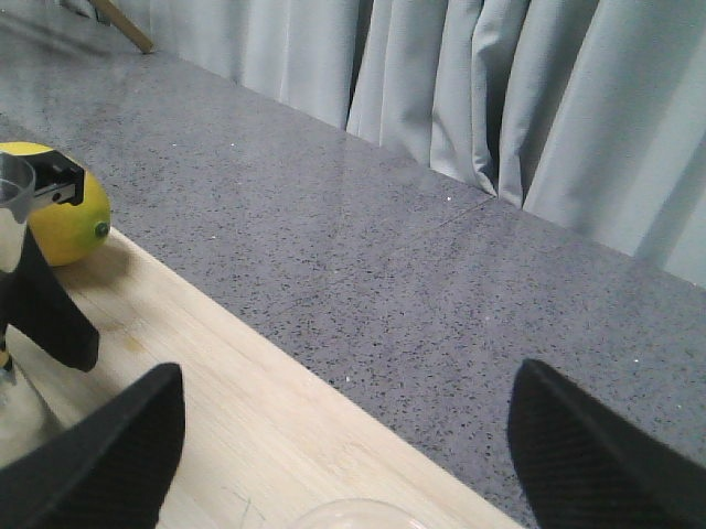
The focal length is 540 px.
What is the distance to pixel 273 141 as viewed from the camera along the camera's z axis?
1.860ft

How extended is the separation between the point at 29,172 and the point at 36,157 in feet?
0.156

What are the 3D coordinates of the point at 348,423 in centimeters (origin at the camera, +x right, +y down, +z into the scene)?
(-0.4, 7.7, 24.3)

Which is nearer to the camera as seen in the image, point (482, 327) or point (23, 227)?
point (23, 227)

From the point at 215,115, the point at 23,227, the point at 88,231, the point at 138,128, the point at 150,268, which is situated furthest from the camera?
the point at 215,115

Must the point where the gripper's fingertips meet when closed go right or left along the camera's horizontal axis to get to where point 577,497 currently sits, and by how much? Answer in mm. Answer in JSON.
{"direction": "right", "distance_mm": 35}

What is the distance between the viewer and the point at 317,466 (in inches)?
8.73

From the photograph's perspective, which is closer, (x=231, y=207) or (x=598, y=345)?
(x=598, y=345)

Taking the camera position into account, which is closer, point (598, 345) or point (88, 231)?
point (88, 231)

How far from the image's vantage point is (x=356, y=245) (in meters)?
0.414

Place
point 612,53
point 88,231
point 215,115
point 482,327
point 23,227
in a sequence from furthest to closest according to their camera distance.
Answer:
point 215,115 > point 612,53 > point 482,327 > point 88,231 > point 23,227

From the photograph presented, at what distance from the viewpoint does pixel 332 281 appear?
368 mm

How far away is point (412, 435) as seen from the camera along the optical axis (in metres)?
0.266

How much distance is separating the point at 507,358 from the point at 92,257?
252 millimetres

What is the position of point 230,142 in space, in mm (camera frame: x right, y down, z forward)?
(-128, -111, 546)

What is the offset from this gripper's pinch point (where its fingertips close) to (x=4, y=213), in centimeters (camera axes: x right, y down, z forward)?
(-9.6, -4.3, 3.0)

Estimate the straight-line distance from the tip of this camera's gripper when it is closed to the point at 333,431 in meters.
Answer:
0.130

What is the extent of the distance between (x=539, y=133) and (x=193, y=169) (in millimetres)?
312

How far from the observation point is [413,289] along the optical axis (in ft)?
1.232

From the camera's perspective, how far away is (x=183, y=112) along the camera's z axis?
596 mm

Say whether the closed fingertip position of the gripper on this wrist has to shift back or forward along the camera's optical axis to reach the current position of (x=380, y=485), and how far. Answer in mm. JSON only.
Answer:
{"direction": "forward", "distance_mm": 102}

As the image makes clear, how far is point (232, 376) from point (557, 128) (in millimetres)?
356

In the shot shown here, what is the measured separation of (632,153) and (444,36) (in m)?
0.201

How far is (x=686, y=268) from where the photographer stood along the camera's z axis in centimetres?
46.3

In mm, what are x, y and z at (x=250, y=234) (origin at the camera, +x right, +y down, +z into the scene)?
(-79, -14, 402)

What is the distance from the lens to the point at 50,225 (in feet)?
0.873

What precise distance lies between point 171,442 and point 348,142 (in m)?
0.520
